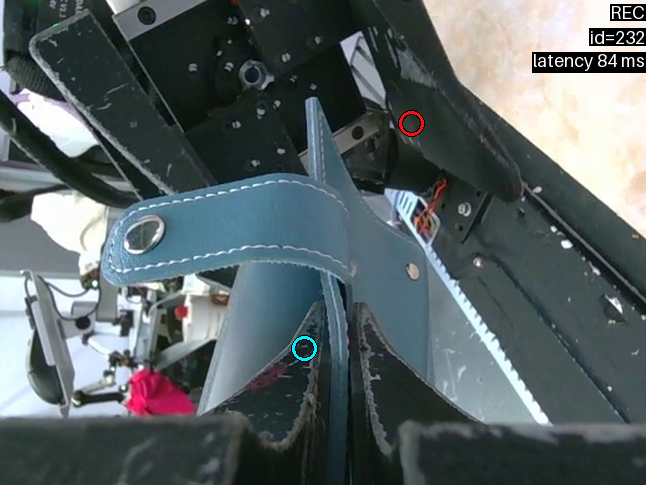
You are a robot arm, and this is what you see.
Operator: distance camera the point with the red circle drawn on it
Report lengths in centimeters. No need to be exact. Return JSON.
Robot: {"result_cm": 20}
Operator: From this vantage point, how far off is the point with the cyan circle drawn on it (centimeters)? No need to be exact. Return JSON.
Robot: {"result_cm": 11}
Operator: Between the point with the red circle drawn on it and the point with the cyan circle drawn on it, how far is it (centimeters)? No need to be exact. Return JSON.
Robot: {"result_cm": 12}
